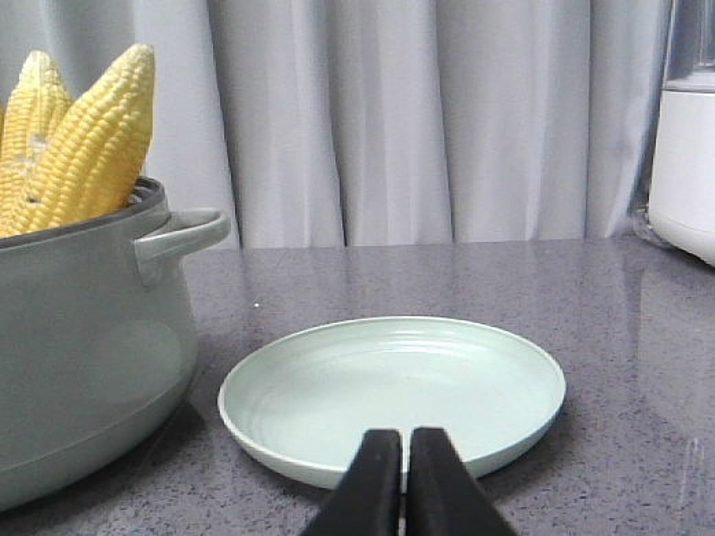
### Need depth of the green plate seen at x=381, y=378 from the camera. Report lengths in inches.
17.4

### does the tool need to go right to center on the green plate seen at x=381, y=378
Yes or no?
No

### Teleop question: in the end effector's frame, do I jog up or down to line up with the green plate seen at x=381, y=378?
down

